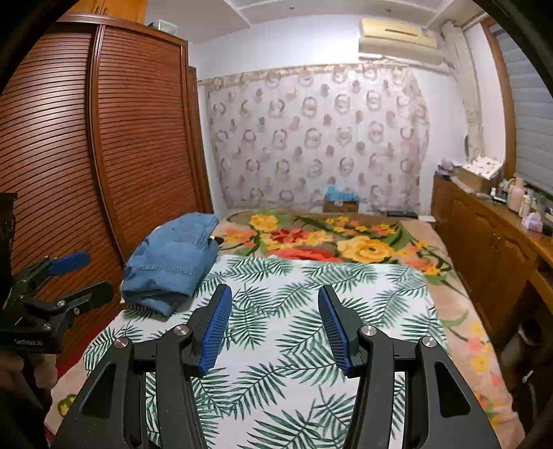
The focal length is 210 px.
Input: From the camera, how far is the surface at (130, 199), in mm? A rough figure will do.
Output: It's 688 millimeters away.
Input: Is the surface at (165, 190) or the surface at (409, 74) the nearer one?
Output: Looks like the surface at (165, 190).
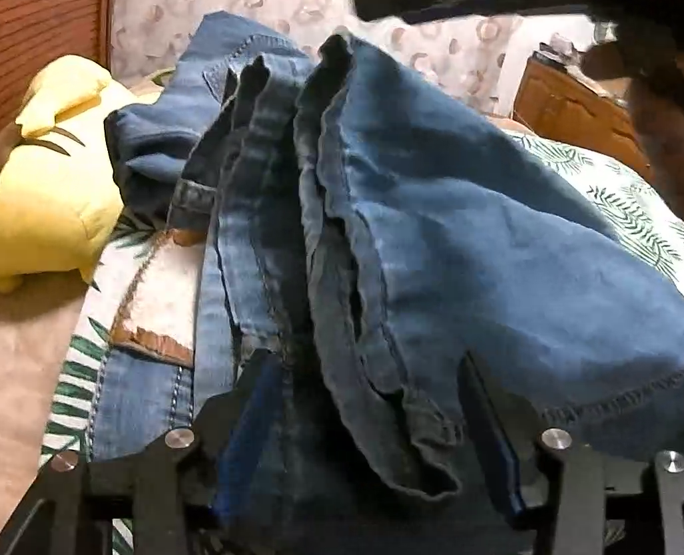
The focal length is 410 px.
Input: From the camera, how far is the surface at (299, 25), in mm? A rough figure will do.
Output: It's 1735 millimeters away.
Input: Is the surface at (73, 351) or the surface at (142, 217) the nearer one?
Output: Looks like the surface at (73, 351).
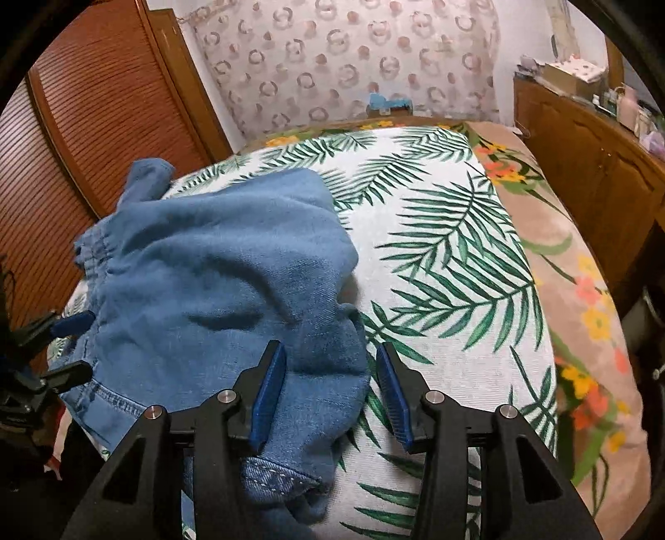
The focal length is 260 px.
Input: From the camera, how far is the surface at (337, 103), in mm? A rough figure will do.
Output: It's 1606 millimeters away.
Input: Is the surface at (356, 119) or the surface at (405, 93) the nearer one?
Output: Looks like the surface at (405, 93).
